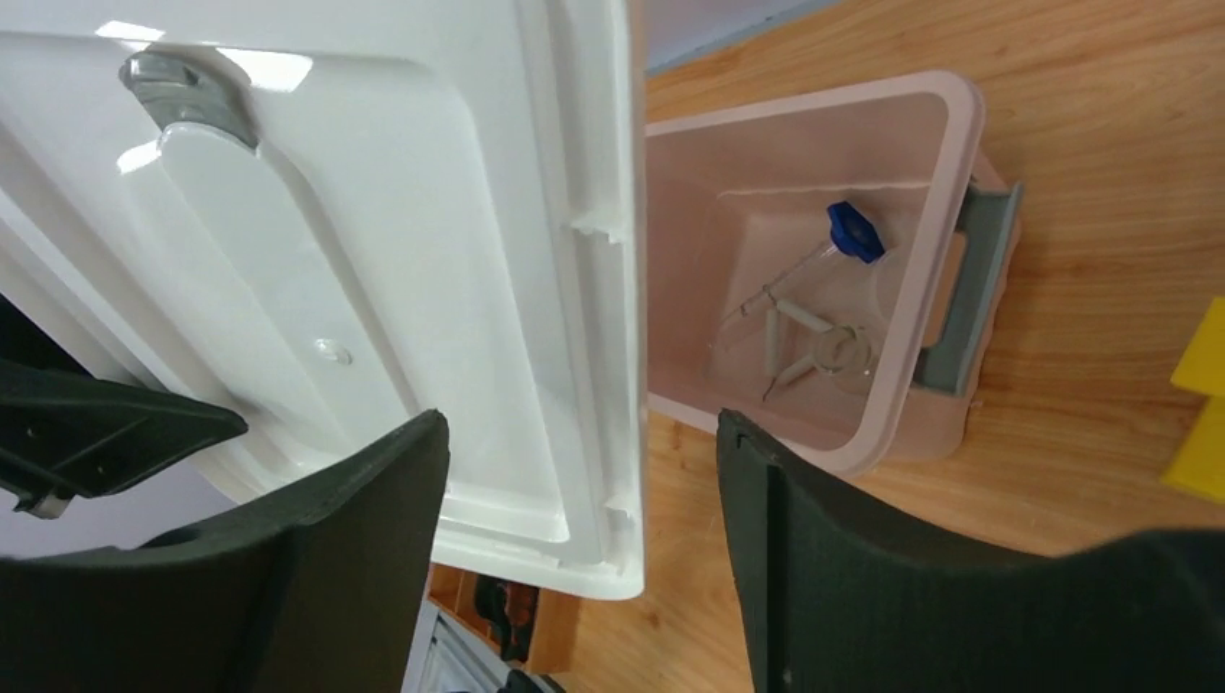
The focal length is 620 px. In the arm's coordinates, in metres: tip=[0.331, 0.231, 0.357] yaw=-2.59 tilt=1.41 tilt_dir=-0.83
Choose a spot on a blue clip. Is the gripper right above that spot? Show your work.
Blue clip: at (853, 231)
Spot straight below the gripper: (1056, 552)
Offset right in the picture ≈ -0.053 m
Offset up in the picture ≈ 0.224 m
Picture right, in the arm's axes = (cos(yaw), sin(yaw)) = (cos(-2.59), sin(-2.59)) = (-0.852, -0.524)
Picture up, in the arm's axes = (-sin(yaw), cos(yaw)) = (0.524, -0.852)
Move = offset right · picture right + offset up · picture up = -0.053 · (-0.852, -0.524) + 0.224 · (0.524, -0.852) = (0.163, -0.163) m
Target = tip + move = (0.331, 0.231) + (0.163, -0.163) = (0.494, 0.068) m
Distance to move = √(0.163² + (-0.163)²) = 0.231 m
Lined up (within 0.02 m)? 0.231 ≥ 0.02, so no
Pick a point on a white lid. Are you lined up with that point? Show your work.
White lid: at (338, 277)
Spot straight below the gripper: (1056, 552)
Offset right in the picture ≈ -0.044 m
Offset up in the picture ≈ 0.043 m
Picture right, in the arm's axes = (cos(yaw), sin(yaw)) = (cos(-2.59), sin(-2.59)) = (-0.852, -0.524)
Picture up, in the arm's axes = (-sin(yaw), cos(yaw)) = (0.524, -0.852)
Move = offset right · picture right + offset up · picture up = -0.044 · (-0.852, -0.524) + 0.043 · (0.524, -0.852) = (0.060, -0.014) m
Target = tip + move = (0.331, 0.231) + (0.060, -0.014) = (0.391, 0.217) m
Distance to move = √(0.060² + (-0.014)²) = 0.062 m
Lined up (within 0.02 m)? 0.062 ≥ 0.02, so no
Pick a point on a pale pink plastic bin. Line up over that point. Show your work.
Pale pink plastic bin: at (870, 143)
Spot straight below the gripper: (1056, 552)
Offset right in the picture ≈ -0.005 m
Offset up in the picture ≈ 0.237 m
Picture right, in the arm's axes = (cos(yaw), sin(yaw)) = (cos(-2.59), sin(-2.59)) = (-0.852, -0.524)
Picture up, in the arm's axes = (-sin(yaw), cos(yaw)) = (0.524, -0.852)
Move = offset right · picture right + offset up · picture up = -0.005 · (-0.852, -0.524) + 0.237 · (0.524, -0.852) = (0.128, -0.199) m
Target = tip + move = (0.331, 0.231) + (0.128, -0.199) = (0.459, 0.032) m
Distance to move = √(0.128² + (-0.199)²) = 0.237 m
Lined up before moving (within 0.02 m)? 0.237 ≥ 0.02, so no
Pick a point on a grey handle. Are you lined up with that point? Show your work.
Grey handle: at (988, 208)
Spot straight below the gripper: (1056, 552)
Offset right in the picture ≈ 0.049 m (as if seen from straight overhead; perspective puts the point's pixel left of the landing spot)
Offset up in the picture ≈ 0.143 m
Picture right, in the arm's axes = (cos(yaw), sin(yaw)) = (cos(-2.59), sin(-2.59)) = (-0.852, -0.524)
Picture up, in the arm's axes = (-sin(yaw), cos(yaw)) = (0.524, -0.852)
Move = offset right · picture right + offset up · picture up = 0.049 · (-0.852, -0.524) + 0.143 · (0.524, -0.852) = (0.033, -0.148) m
Target = tip + move = (0.331, 0.231) + (0.033, -0.148) = (0.364, 0.083) m
Distance to move = √(0.033² + (-0.148)²) = 0.152 m
Lined up (within 0.02 m)? 0.152 ≥ 0.02, so no
